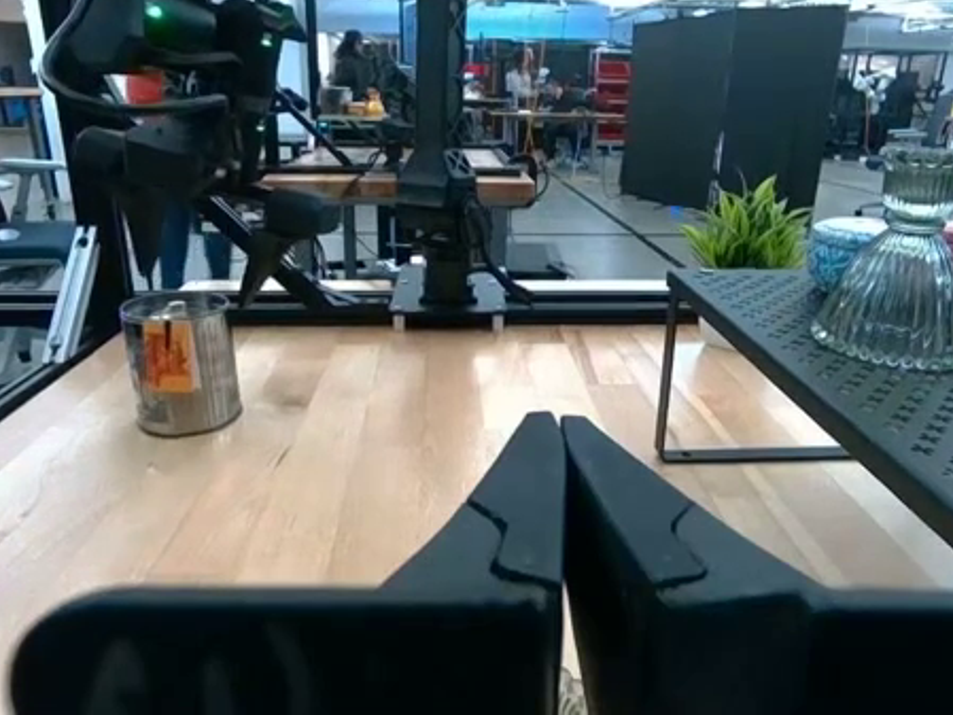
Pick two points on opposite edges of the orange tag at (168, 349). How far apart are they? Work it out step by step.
Real span ≈ 5.2 cm
Edges: (167, 320), (171, 390)
Span in the image = sqrt((171 - 167)^2 + (390 - 320)^2) = 70 px
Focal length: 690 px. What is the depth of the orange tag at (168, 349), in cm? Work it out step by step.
Distance = focal length * real span / span in the image = 690 * 5.2 / 70 = 51.3 cm
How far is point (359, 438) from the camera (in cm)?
51.7
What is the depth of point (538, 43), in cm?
442.5
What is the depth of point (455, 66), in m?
0.652
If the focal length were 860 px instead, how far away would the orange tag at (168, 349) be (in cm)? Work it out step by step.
Distance = focal length * real span / span in the image = 860 * 5.2 / 70 = 63.9 cm
